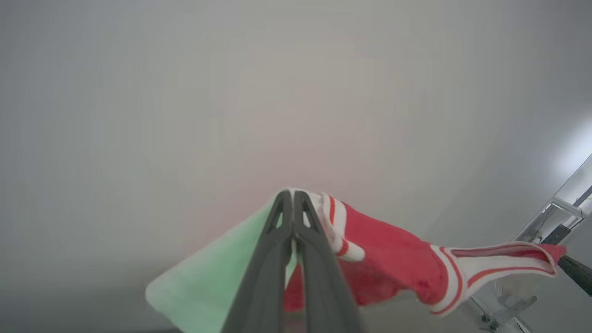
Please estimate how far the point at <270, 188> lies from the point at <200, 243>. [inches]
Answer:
4.8 inches
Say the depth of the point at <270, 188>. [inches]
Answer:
12.1 inches
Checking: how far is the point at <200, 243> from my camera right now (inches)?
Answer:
12.1 inches
